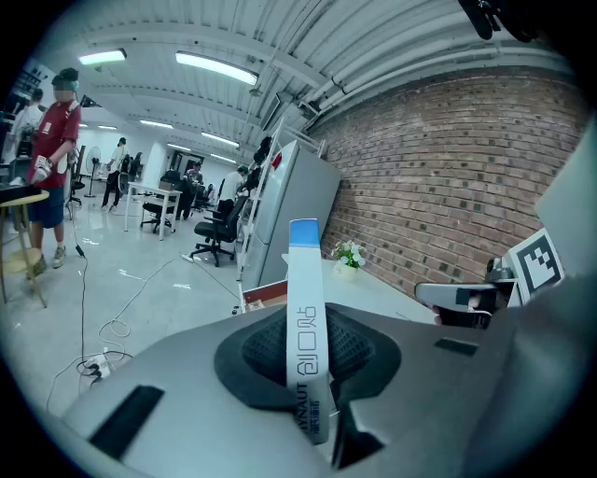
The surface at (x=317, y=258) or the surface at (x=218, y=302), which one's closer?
the surface at (x=317, y=258)
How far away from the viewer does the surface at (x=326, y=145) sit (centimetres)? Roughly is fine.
168 cm
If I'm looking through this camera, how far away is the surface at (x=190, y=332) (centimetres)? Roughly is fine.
6 cm
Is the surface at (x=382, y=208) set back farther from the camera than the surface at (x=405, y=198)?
yes
